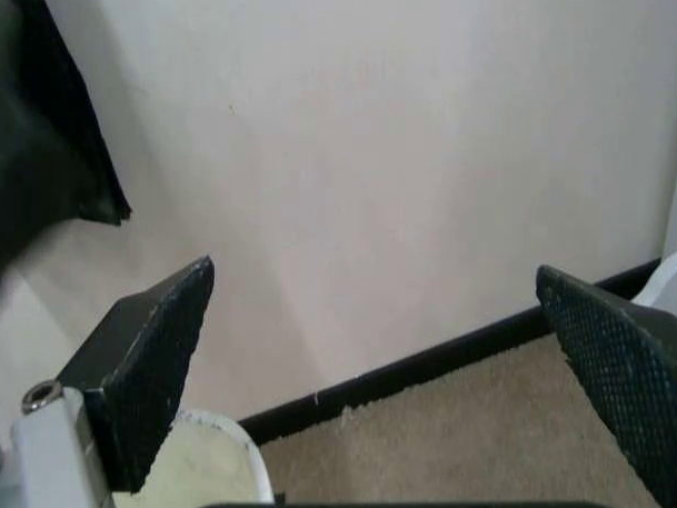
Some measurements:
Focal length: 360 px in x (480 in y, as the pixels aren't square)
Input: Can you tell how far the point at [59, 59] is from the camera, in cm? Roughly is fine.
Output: 34 centimetres
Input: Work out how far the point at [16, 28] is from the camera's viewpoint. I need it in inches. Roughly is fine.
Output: 13 inches
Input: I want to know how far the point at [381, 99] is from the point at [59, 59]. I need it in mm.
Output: 349 millimetres
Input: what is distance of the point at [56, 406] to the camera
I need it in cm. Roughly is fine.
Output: 6 centimetres
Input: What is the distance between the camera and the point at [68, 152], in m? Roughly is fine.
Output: 0.38 metres
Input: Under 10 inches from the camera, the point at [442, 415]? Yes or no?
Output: no
